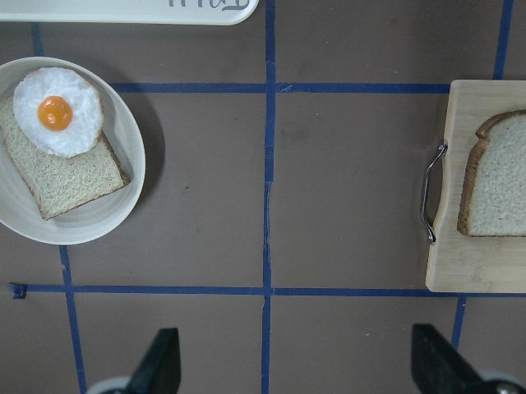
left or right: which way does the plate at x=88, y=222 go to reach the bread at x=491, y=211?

right

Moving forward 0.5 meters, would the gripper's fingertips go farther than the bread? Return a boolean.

true

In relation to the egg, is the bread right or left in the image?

right

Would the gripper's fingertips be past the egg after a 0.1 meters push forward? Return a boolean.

false

